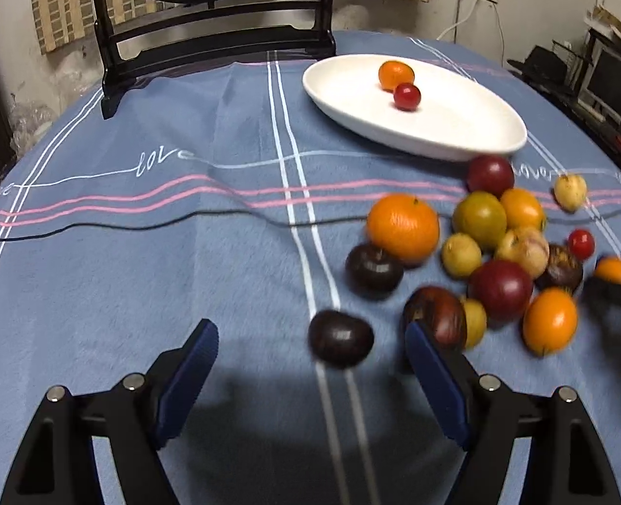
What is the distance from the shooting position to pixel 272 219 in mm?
194

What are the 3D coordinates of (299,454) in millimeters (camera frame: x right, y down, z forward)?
(-5, 91, 111)

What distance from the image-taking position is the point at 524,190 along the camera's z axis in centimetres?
17.5

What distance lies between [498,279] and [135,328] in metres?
0.20

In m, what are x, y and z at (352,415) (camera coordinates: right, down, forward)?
(0.020, 0.076, 0.122)

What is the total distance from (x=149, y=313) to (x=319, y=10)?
455 mm

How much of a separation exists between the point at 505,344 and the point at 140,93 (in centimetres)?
50.3

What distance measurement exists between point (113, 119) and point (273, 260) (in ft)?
1.04

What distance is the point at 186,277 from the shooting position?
0.540 ft

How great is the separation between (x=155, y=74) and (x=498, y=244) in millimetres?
533

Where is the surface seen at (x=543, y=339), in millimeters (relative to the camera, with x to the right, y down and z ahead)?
(126, 48, 120)

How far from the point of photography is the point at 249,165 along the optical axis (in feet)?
0.76

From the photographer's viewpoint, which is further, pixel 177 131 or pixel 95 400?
pixel 177 131

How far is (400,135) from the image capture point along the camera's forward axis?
0.20 meters

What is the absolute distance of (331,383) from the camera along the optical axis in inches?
5.21

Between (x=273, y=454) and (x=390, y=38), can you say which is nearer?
(x=273, y=454)

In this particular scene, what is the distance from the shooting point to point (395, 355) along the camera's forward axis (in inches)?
5.54

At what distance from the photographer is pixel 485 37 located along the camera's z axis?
0.85m

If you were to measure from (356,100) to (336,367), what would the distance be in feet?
0.91

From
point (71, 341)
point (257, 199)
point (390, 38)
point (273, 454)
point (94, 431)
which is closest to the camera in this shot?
point (94, 431)

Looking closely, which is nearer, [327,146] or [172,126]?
[327,146]

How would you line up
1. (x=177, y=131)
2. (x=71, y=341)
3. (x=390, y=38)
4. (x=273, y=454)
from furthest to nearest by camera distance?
(x=390, y=38) → (x=177, y=131) → (x=71, y=341) → (x=273, y=454)

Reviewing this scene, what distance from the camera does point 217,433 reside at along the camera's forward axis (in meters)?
0.12
